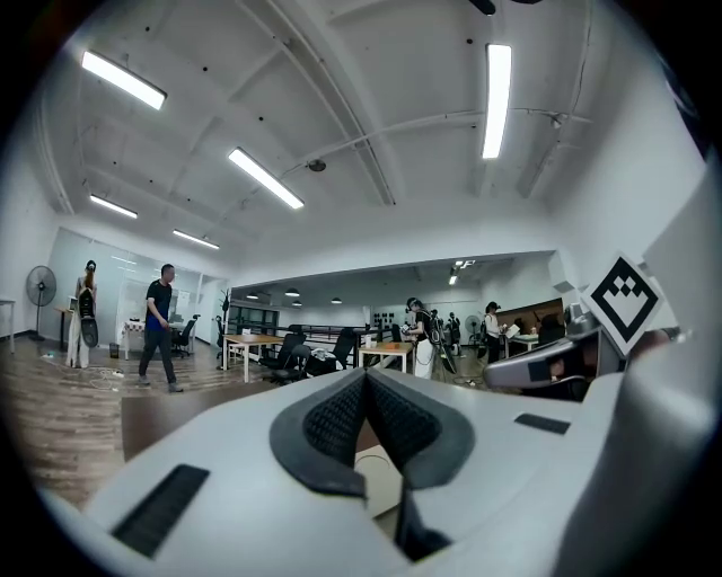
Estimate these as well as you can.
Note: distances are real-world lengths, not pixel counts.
How far is the spot at pixel column 251, row 310 from the spot at pixel column 225, row 263?
It's about 1.74 m.
What distance is the spot at pixel column 509, row 269 from the camera at?
It's roughly 3.76 m from the lens.
Determine whether the spot at pixel column 285, row 157 or the spot at pixel column 225, row 263 is closer to the camera.
The spot at pixel column 285, row 157 sits closer.
What's the depth to the spot at pixel column 358, row 178?
I'd estimate 2.53 m.
What distance is the spot at pixel column 236, row 209 from the camera at?
The spot at pixel column 236, row 209 sits about 3.07 m away.
Given 10 m, is the spot at pixel column 251, row 310 nearer the camera than that? True or false?
True.
Depth reading at the spot at pixel column 355, row 361?
Its depth is about 2.66 m.
